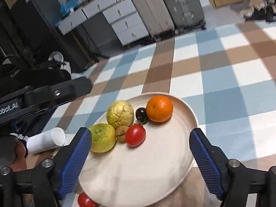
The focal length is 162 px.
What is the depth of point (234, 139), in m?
0.18
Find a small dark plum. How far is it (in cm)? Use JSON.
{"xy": [141, 114], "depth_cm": 26.6}
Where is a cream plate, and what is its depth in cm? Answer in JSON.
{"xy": [191, 116], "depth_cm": 22.1}
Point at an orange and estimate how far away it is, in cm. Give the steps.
Location: (159, 108)
Opposite edges: (153, 96), (165, 122)
Size in pixels = √((165 − 153)² + (122 − 96)²) = 29 px
Real size ≈ 4.6 cm
Distance = focal length × real size / size in pixels = 162 × 4.6 / 29 = 25.7 cm
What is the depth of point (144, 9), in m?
1.59
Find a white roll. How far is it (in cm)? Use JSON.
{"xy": [46, 140], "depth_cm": 32.1}
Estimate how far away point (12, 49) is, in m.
2.11
